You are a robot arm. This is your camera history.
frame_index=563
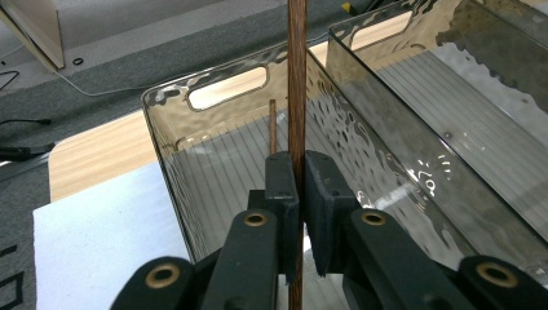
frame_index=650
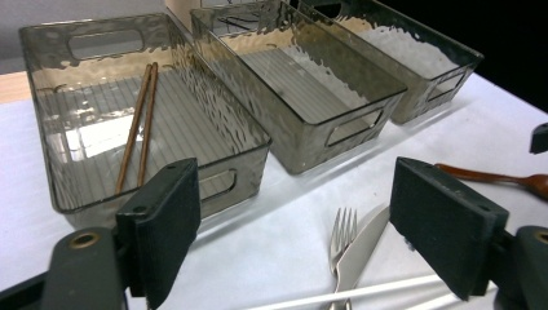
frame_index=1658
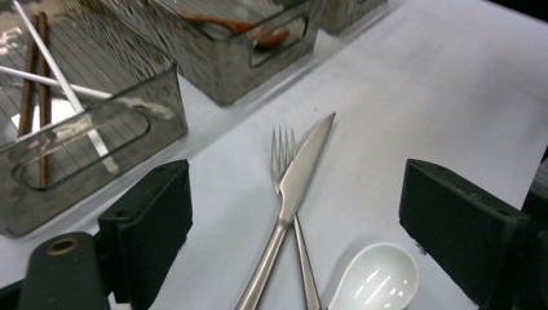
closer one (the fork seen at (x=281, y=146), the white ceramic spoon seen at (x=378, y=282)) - the white ceramic spoon
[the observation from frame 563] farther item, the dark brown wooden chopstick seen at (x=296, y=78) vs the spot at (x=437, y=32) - the spot at (x=437, y=32)
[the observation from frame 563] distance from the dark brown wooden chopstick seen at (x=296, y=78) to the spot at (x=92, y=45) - 176 centimeters
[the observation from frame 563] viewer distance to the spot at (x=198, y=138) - 30 centimeters
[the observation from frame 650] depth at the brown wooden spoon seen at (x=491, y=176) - 34 centimeters
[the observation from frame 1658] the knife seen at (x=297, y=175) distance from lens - 24 centimeters
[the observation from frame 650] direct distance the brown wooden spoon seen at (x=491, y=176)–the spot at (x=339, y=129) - 19 centimeters
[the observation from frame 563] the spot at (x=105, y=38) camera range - 149 centimeters
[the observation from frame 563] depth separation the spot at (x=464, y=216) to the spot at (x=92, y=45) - 125 centimeters
